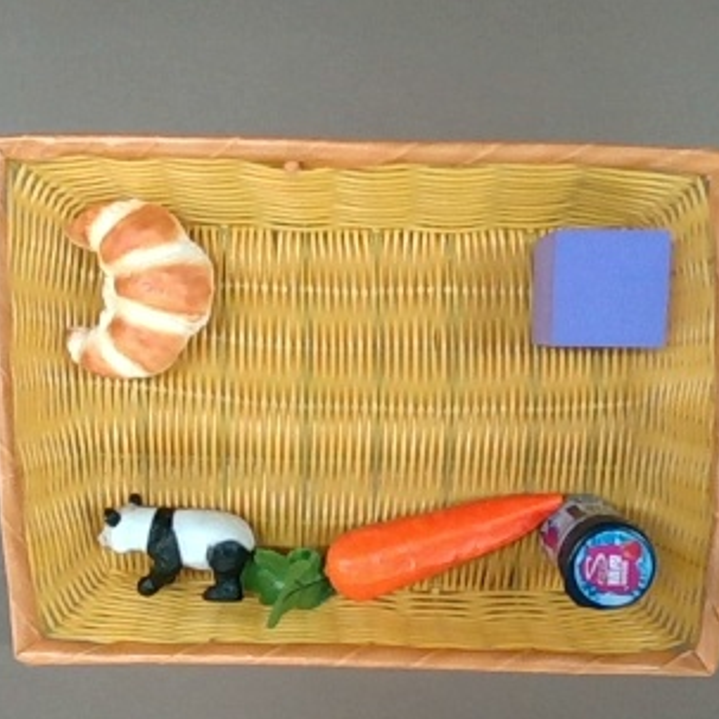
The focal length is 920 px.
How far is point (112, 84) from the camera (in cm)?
52.8
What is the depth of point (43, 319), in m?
0.52
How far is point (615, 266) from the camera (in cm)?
47.7
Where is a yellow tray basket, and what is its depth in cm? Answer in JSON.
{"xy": [366, 380], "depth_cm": 54.7}
